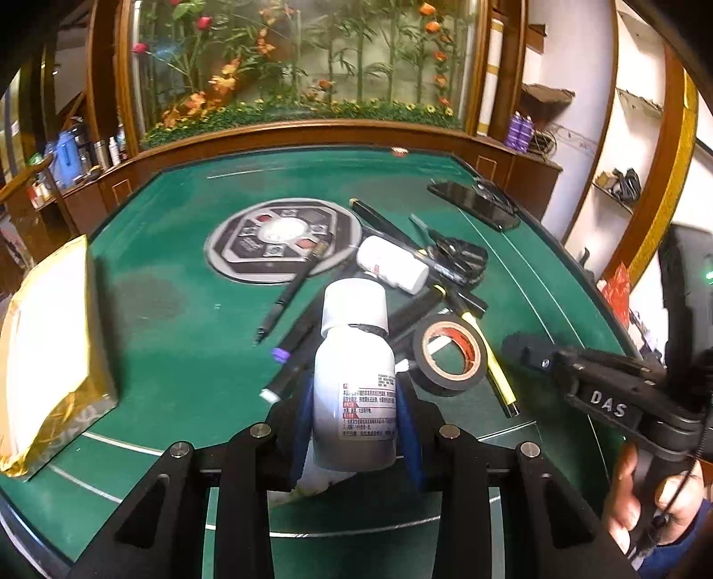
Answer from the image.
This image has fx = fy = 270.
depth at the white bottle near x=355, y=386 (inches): 4.0
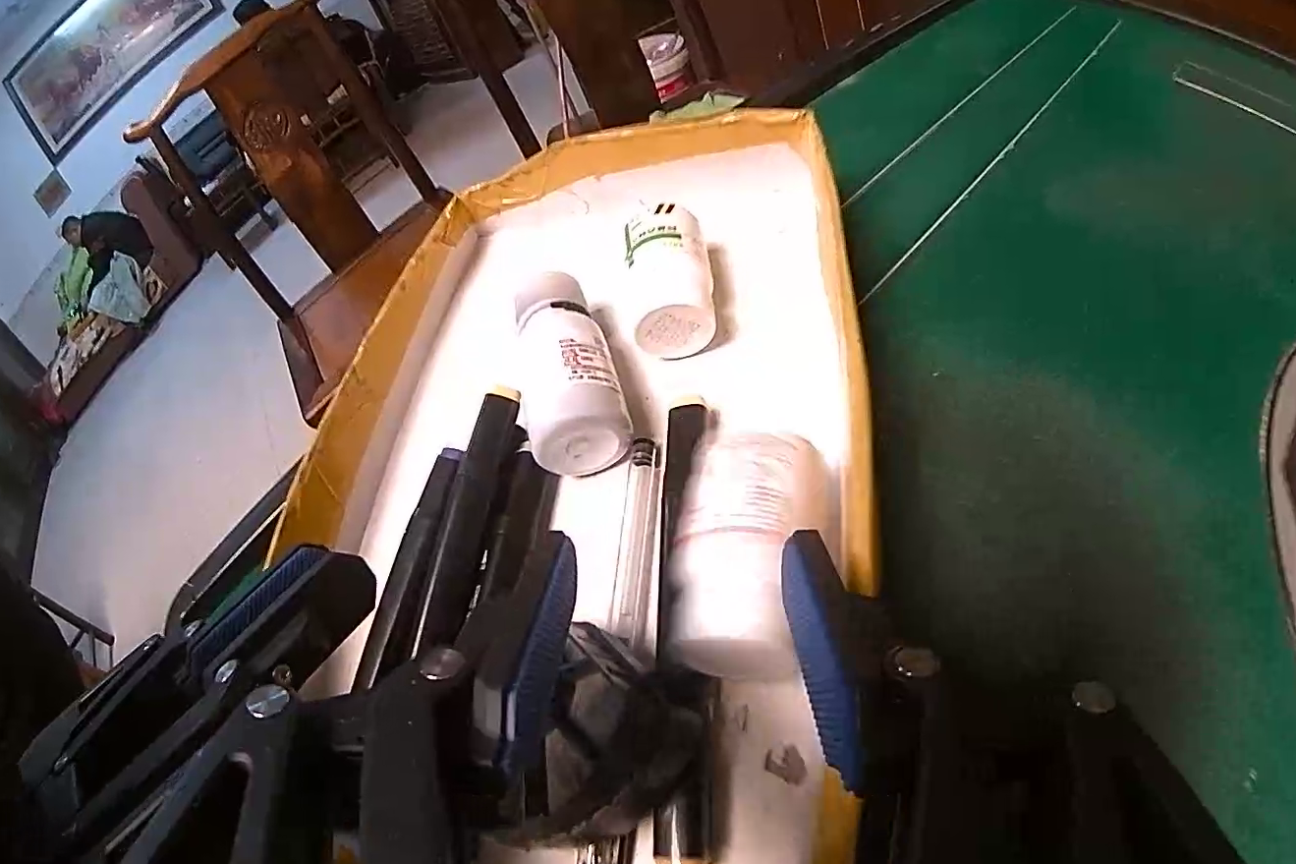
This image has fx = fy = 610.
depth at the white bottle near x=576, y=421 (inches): 7.6
